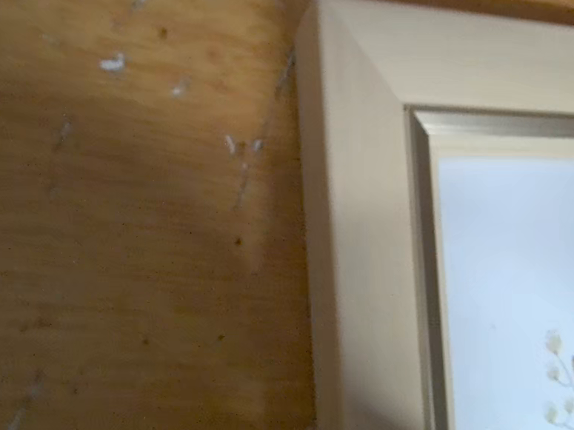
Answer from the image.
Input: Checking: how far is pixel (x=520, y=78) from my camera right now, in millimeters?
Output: ~94 mm
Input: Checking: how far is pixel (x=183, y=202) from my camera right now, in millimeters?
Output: ~98 mm
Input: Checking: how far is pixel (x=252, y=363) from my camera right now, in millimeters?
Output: ~97 mm
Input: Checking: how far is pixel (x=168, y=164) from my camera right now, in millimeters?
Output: ~98 mm
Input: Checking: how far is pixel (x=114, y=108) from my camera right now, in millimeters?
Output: ~98 mm
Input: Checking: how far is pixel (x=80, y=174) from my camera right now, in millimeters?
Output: ~96 mm
